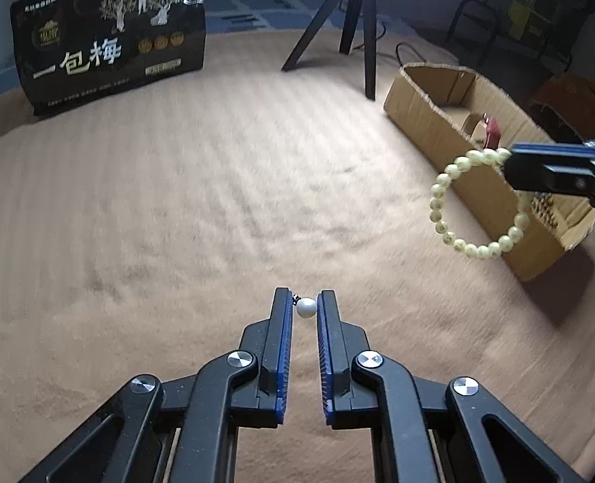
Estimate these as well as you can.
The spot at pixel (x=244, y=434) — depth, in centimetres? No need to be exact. Somewhere near 16 centimetres.
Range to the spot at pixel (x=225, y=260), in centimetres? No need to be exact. I'd estimate 22 centimetres.
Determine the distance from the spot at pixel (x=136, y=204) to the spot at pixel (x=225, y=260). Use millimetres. That's roughly 91 millimetres.
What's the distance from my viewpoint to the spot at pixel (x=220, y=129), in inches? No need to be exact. About 11 inches.
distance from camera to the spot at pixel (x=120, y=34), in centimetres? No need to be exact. 26 centimetres or so.
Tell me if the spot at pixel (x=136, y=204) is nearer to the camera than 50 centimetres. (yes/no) Yes.
